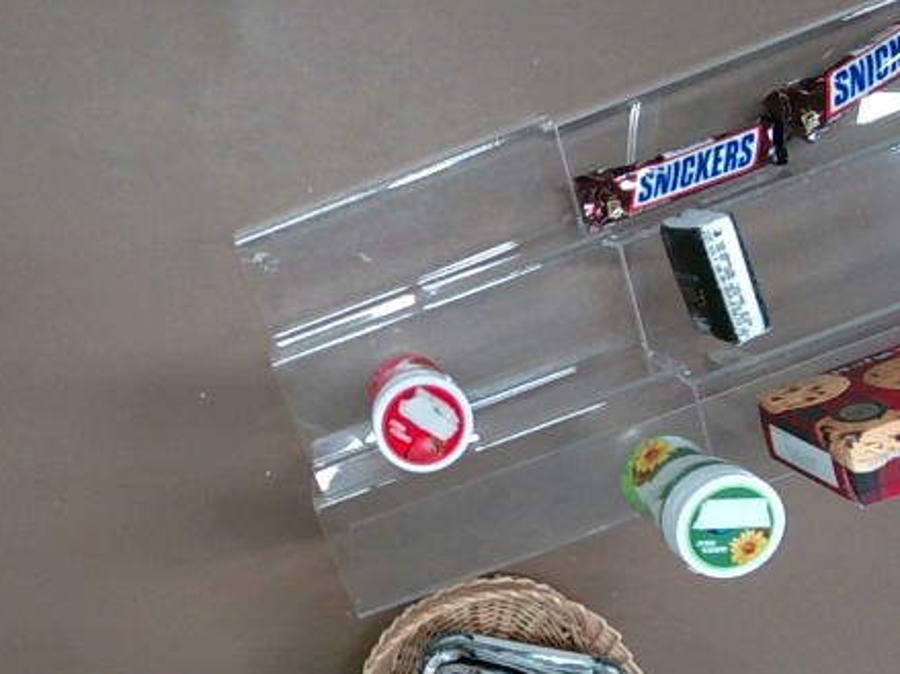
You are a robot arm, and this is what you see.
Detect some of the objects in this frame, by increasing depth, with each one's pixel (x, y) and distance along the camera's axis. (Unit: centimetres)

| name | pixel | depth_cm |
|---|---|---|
| white jar with green lid | [720, 517] | 36.6 |
| white jar with red lid | [421, 420] | 40.8 |
| chocolate candy bar | [611, 195] | 49.6 |

